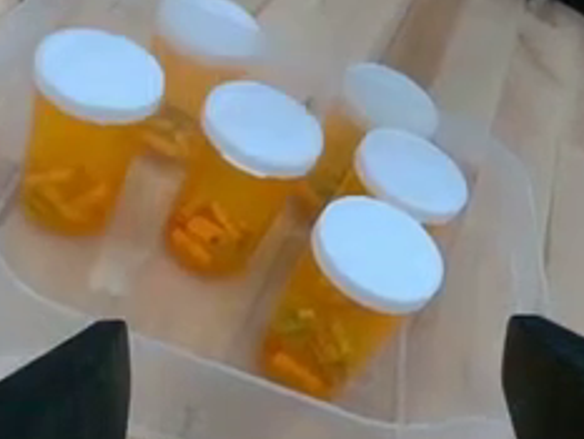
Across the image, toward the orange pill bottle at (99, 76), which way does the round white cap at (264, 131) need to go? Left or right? left
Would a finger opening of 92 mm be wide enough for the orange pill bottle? Yes
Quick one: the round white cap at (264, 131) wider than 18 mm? Yes
